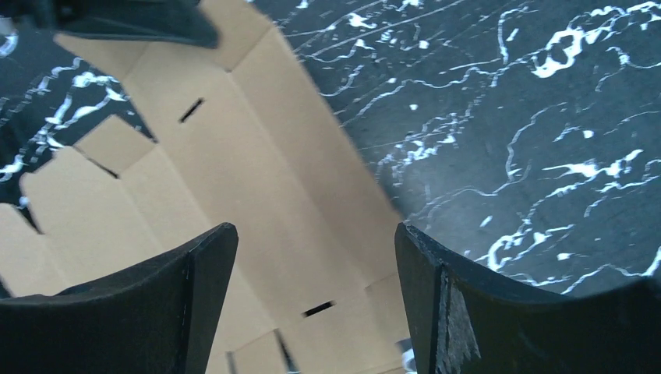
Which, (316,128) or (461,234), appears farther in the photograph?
(461,234)

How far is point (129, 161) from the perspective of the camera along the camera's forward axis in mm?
293

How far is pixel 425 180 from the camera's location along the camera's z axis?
0.26 metres

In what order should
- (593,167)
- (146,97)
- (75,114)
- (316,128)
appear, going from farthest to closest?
1. (75,114)
2. (146,97)
3. (593,167)
4. (316,128)

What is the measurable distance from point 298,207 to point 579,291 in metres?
0.21

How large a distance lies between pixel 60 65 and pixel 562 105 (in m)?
0.43

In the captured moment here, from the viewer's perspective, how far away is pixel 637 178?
23.8 cm

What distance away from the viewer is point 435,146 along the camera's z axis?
25.8cm

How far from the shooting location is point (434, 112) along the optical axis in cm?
25.8

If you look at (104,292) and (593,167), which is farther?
(593,167)

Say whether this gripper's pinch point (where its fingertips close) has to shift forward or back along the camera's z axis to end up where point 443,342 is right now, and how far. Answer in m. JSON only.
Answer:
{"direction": "back", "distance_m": 0.061}

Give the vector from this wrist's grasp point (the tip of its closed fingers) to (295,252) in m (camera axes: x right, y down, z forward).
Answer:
(-0.020, 0.030, 0.110)

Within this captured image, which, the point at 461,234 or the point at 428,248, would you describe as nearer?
the point at 428,248

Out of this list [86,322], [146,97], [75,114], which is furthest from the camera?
[75,114]

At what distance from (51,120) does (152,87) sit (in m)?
0.13

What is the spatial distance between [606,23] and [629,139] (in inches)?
3.33

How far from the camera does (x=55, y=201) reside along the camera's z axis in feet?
1.00

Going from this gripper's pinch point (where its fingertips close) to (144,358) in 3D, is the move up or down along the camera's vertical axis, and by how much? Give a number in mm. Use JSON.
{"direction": "down", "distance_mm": 20}

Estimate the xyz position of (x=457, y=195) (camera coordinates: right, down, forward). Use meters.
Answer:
(0.096, 0.004, 0.256)

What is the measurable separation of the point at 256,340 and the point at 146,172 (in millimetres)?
169

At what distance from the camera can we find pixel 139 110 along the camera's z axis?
0.28 m

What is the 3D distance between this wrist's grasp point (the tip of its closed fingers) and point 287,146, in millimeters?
92

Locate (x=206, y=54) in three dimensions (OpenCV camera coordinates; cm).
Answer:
(-8.5, -9.3, 22.9)

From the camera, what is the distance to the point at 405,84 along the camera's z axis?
261mm

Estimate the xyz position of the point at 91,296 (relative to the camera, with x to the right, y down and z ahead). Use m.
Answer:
(-0.049, 0.022, 0.068)

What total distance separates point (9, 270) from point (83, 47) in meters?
0.22

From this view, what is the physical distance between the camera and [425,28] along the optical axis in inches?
10.21
